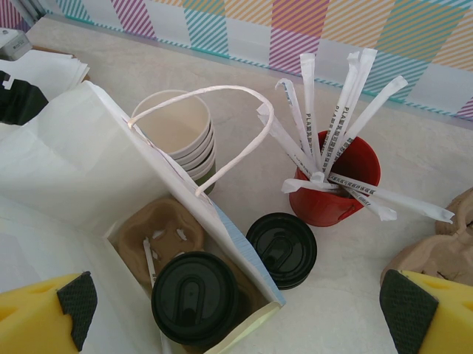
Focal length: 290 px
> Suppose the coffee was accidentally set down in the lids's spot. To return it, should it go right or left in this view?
left
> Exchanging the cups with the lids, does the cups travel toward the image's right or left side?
right
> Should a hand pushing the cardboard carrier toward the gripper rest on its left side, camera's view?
yes
